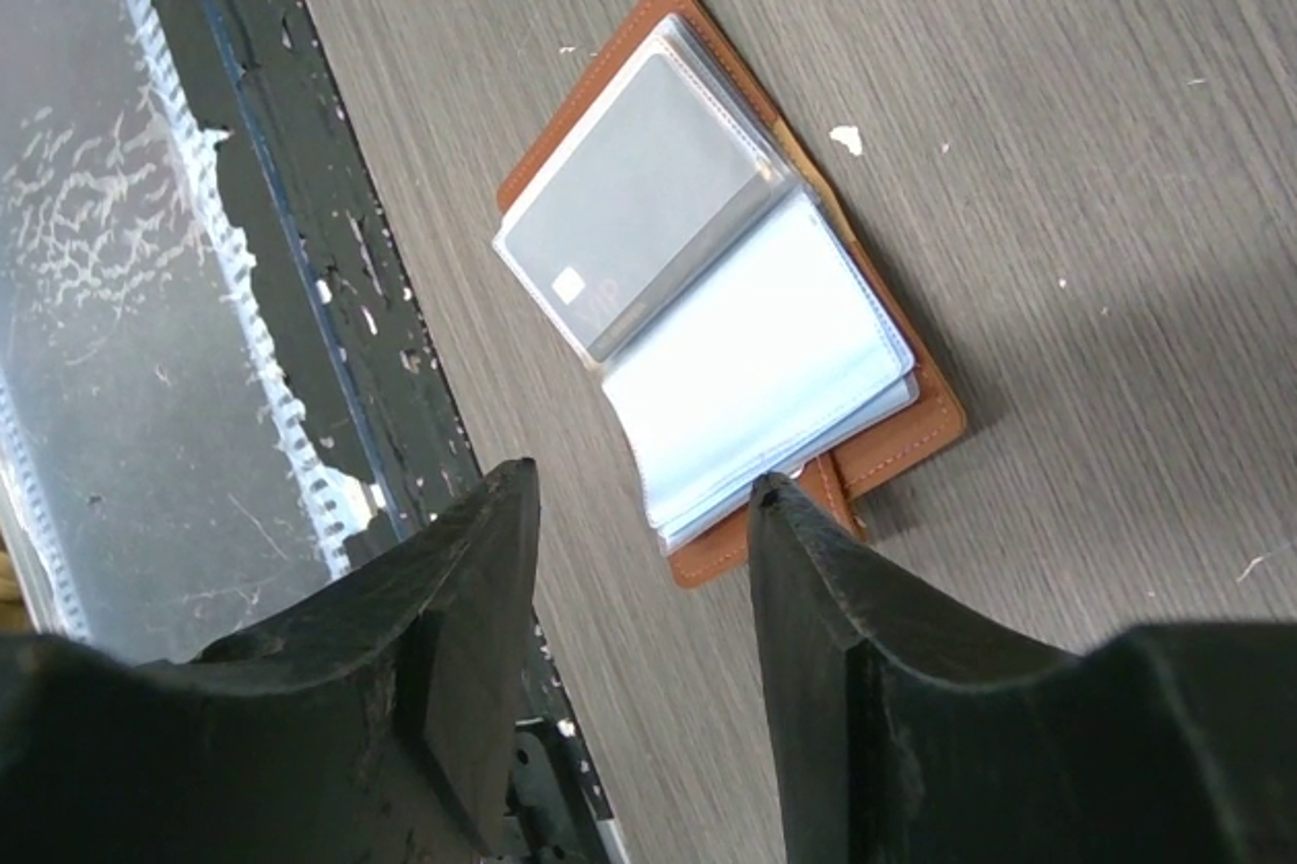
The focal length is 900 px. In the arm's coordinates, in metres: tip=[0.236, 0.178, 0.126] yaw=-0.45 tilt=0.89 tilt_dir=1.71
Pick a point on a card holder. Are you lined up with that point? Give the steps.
Card holder: pixel (902, 442)
Spot straight below the gripper: (854, 402)
Error right in the picture ~ 0.011 m
Error up in the picture ~ -0.010 m
Picture right, in the arm's axes = (cos(yaw), sin(yaw)) = (cos(-0.45), sin(-0.45)) = (0.900, -0.435)
Picture up, in the arm's axes = (-sin(yaw), cos(yaw)) = (0.435, 0.900)
Move = error right * picture right + error up * picture up = 0.011 * (0.900, -0.435) + (-0.010) * (0.435, 0.900) = (0.006, -0.014) m
Goal = tip + move = (0.236, 0.178) + (0.006, -0.014) = (0.242, 0.164) m
Distance to move = sqrt(0.006**2 + (-0.014)**2) = 0.015 m
Lined up (within 0.02 m)? 0.015 < 0.02, so yes
